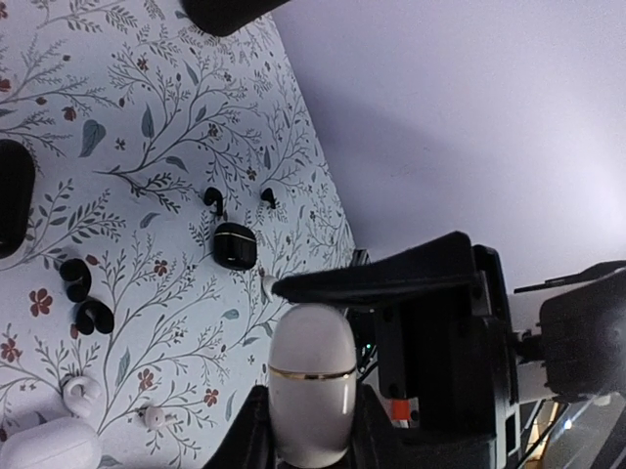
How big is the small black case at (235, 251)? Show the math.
Real size: about 4.2 cm
Edge pixels: (235, 224), (235, 269)
Size in pixels = 269 - 224 = 45 px
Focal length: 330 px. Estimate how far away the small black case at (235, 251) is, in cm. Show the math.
Depth = focal length * real size / size in pixels = 330 * 4.2 / 45 = 30.8 cm
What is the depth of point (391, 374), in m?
0.155
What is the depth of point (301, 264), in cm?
46.5
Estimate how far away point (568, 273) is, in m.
0.610
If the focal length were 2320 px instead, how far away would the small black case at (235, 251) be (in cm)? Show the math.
Depth = focal length * real size / size in pixels = 2320 * 4.2 / 45 = 216.5 cm
